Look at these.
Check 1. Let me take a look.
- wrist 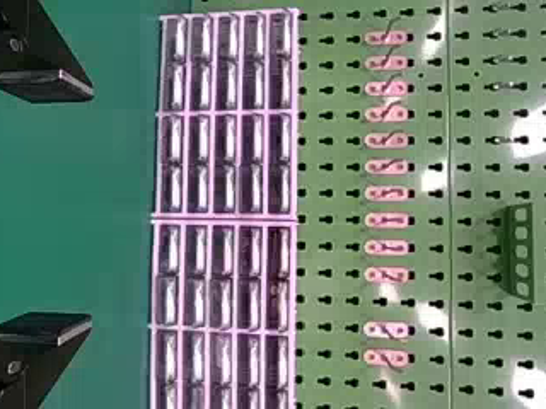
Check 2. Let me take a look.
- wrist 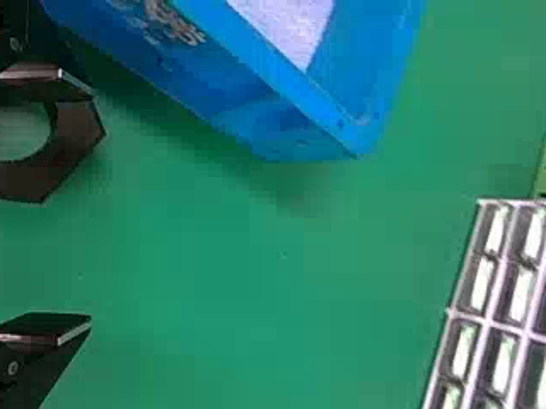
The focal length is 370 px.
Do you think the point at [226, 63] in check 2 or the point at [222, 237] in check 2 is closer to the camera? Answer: The point at [226, 63] in check 2
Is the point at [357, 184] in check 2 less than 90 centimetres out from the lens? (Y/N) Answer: Y
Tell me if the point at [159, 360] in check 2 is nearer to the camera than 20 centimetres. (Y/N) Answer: N
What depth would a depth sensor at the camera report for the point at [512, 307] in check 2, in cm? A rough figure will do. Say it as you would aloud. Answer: Forty-four centimetres
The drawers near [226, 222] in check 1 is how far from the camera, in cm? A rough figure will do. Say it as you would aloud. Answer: Fifty-five centimetres
